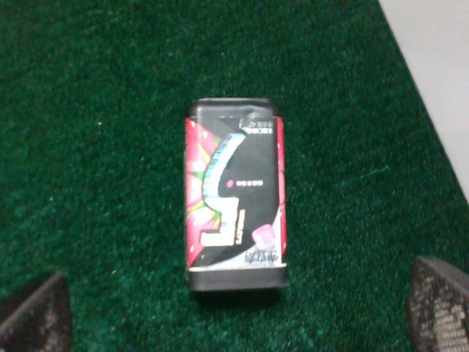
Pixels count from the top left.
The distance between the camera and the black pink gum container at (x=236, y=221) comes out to 181 mm.
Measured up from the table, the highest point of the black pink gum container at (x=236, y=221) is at 43 mm.
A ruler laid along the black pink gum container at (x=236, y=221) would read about 78 mm.
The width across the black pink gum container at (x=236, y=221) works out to 41 mm.
